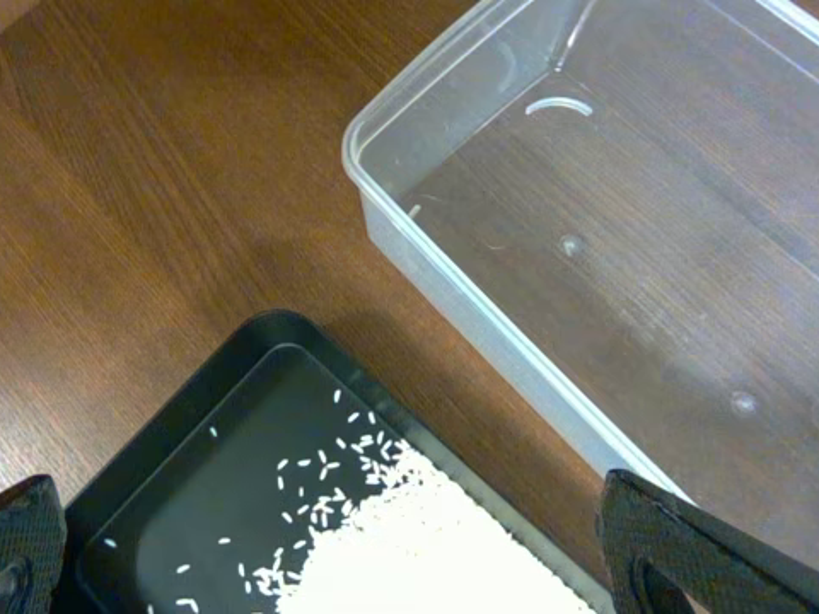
Input: Which way, and how far, should the hand shift sideways to be centered on the shallow black tray at pixel <186, 492>? Give it in m.
Output: left 0.077 meters
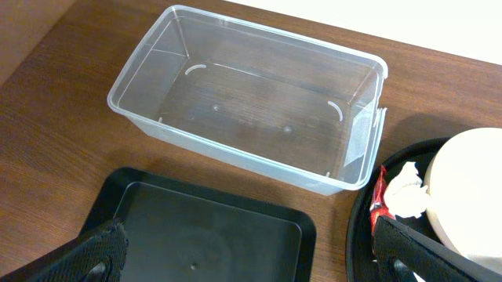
Input: Which way, and how far, should the hand shift sideways to be centered on the black rectangular tray at pixel <209, 235>? Give it in m.
Output: left 0.054 meters
